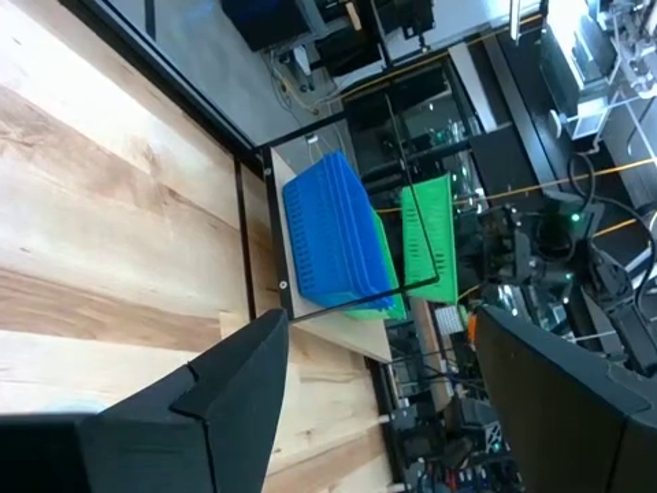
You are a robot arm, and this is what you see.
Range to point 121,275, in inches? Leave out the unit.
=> 11.1
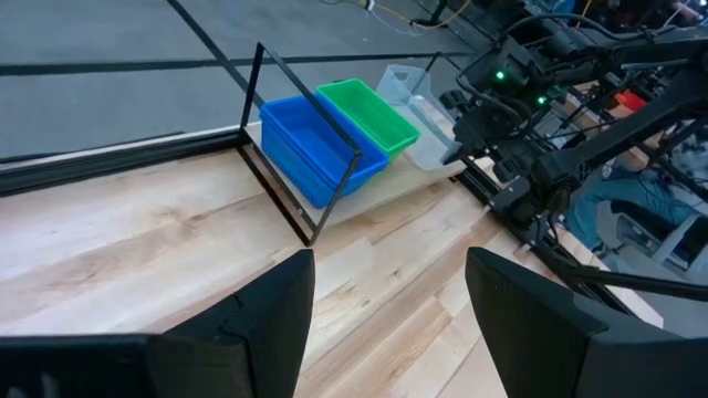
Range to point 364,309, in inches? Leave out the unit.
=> 18.5
